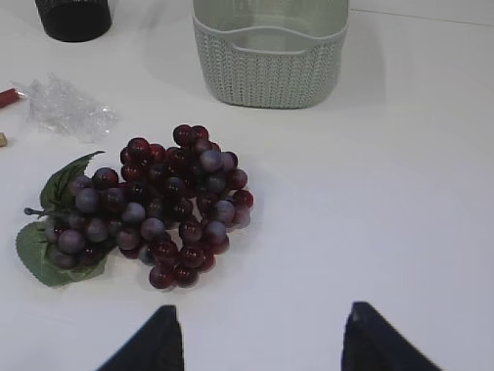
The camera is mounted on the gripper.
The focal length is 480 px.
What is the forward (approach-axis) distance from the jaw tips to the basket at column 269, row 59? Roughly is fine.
0.37 metres

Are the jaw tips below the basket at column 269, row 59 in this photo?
yes

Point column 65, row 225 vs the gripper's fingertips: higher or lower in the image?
higher

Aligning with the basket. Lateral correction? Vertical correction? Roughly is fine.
right 0.01 metres, then up 0.02 metres

